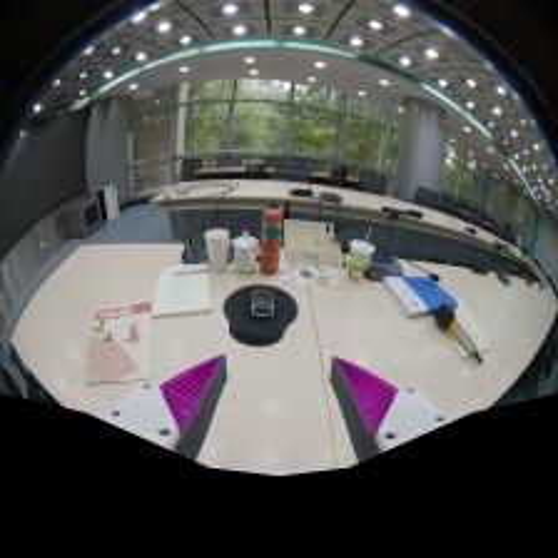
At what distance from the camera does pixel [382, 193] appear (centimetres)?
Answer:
293.6cm
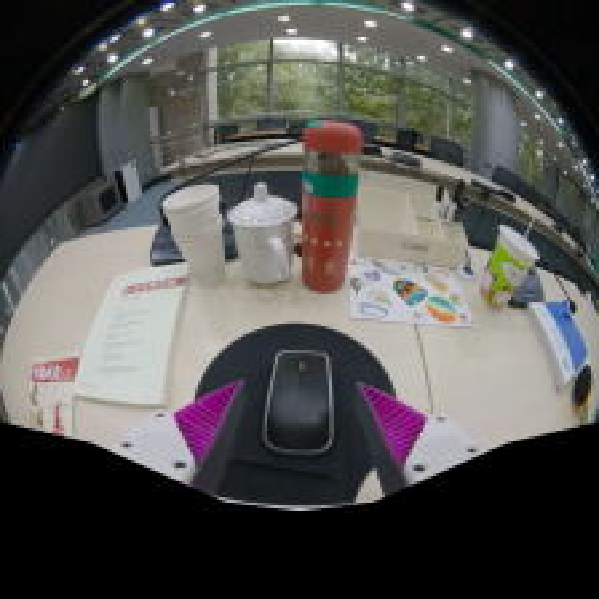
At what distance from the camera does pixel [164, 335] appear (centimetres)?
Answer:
26.4cm
